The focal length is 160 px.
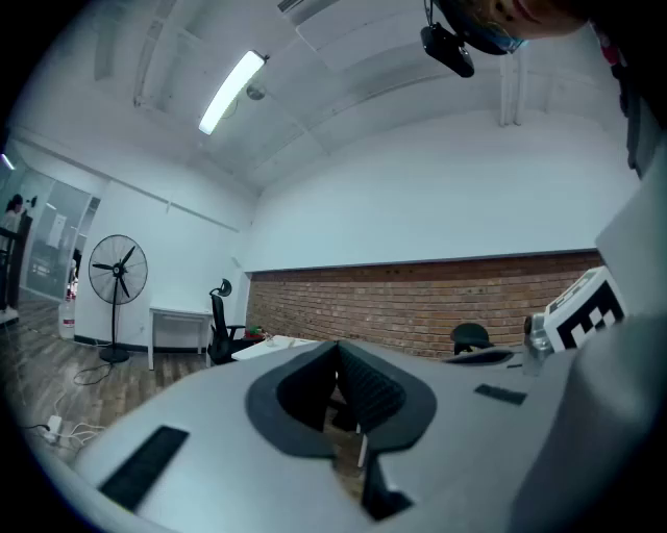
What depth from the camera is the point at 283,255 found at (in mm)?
1907

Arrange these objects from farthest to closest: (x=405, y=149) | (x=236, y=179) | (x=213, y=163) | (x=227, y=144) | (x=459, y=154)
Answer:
1. (x=236, y=179)
2. (x=213, y=163)
3. (x=227, y=144)
4. (x=405, y=149)
5. (x=459, y=154)

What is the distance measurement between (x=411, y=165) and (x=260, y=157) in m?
2.280

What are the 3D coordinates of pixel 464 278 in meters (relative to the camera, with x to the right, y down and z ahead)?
(0.950, 0.098, 0.955)

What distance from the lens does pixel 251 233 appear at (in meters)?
2.595

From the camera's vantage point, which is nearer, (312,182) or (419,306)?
(419,306)

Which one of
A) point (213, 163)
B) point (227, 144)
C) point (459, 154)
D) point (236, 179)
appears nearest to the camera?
point (459, 154)

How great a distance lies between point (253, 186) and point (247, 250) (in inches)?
52.20

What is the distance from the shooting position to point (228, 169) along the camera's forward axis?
226.9 cm

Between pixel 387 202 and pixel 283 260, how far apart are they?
133.1 cm

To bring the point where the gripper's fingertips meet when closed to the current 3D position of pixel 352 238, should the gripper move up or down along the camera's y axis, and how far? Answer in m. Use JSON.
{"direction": "up", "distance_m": 0.291}

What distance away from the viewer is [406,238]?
1.137 meters

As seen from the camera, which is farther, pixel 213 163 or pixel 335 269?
pixel 213 163

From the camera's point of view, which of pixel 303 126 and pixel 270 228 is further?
pixel 270 228

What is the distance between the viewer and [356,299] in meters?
1.394

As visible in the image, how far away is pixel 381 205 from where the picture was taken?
132.0cm

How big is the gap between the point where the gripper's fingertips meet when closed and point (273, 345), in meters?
1.019

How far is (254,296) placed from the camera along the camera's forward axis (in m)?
2.346

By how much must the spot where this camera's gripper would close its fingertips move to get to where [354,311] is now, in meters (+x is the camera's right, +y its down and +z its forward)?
(0.179, 0.367, 1.260)

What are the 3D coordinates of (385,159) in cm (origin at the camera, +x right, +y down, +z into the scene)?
(52.9, -109.5, 141.2)

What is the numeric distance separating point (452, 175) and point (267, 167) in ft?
8.556

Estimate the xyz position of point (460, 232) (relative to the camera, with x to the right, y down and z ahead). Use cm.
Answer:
(89.0, -22.9, 92.6)

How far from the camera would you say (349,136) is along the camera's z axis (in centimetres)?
169.3

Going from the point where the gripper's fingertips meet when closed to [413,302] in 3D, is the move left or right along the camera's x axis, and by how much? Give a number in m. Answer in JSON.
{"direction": "right", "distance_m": 0.604}

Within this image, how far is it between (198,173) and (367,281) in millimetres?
3011

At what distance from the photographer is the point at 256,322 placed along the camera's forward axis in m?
2.157

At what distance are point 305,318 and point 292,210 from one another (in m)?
1.413
